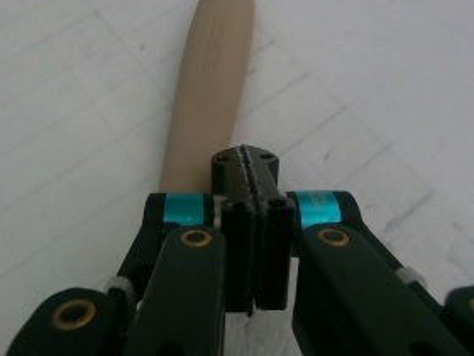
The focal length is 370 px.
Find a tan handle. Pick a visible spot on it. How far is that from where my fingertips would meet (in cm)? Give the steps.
Where the fingertips would meet: pixel (232, 187), depth ≈ 11.2 cm
Tan handle: pixel (214, 61), depth ≈ 12.8 cm
Forward = object depth − fingertip depth = 12.8 − 11.2 = 1.6 cm
Right of the fingertips ≈ -0.5 cm
Down from the fingertips ≈ -4.3 cm
Straight-line distance = √(forward² + right² + down²) = √(1.6² + (-0.5)² + (-4.3)²) = 4.6 cm
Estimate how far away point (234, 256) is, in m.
0.074
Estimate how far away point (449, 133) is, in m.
0.124
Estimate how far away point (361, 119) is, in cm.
12.8
